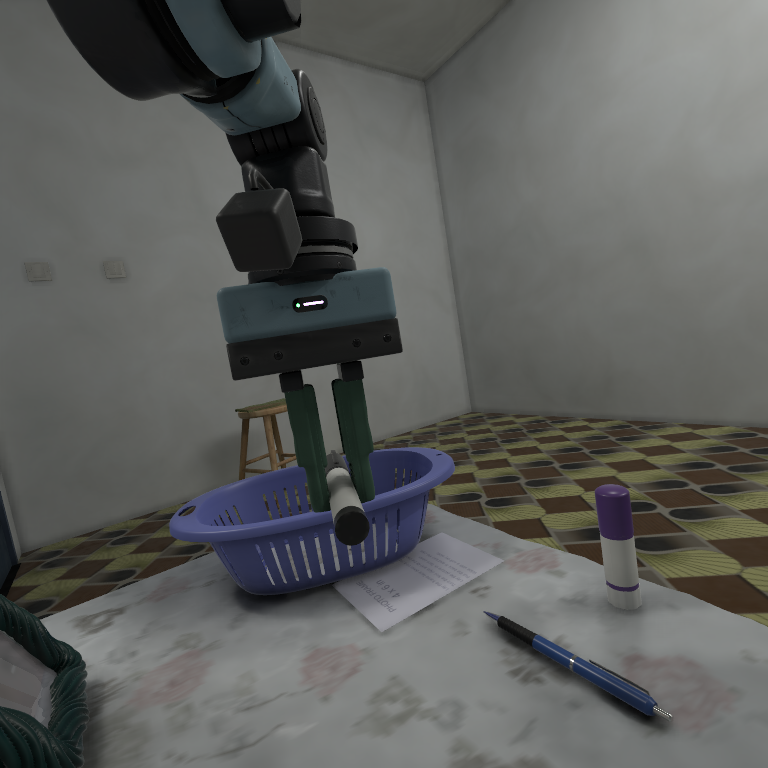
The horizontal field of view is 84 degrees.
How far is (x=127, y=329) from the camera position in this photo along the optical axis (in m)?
2.137

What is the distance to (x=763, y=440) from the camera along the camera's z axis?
1.807 metres

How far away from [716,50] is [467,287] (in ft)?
5.874

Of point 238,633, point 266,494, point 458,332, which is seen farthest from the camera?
point 458,332

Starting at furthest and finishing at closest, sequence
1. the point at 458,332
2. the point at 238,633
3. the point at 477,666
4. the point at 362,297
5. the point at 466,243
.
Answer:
1. the point at 458,332
2. the point at 466,243
3. the point at 238,633
4. the point at 477,666
5. the point at 362,297

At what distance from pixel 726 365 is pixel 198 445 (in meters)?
2.711

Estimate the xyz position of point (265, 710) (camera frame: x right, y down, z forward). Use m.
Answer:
(-0.084, 0.232, 0.301)

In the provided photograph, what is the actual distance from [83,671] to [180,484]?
2.115 metres

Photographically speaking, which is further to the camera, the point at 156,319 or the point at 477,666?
the point at 156,319

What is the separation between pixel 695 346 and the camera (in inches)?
83.72

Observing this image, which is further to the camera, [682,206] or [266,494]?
[682,206]

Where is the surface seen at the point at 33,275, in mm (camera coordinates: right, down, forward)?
(-1592, -493, 1922)

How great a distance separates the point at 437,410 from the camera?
3.289 meters

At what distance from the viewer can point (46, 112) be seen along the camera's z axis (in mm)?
1968

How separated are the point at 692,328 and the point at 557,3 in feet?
6.390

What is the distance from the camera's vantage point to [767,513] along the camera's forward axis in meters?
1.231

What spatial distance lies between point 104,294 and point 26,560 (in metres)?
1.235

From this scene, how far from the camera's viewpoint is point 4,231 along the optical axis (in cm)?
188.0

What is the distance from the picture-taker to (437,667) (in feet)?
1.035

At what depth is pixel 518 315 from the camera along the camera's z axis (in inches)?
116.16

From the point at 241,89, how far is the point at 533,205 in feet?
9.539

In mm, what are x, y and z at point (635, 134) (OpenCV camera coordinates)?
(1289, -1279, 2170)

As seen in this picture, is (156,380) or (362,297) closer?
(362,297)
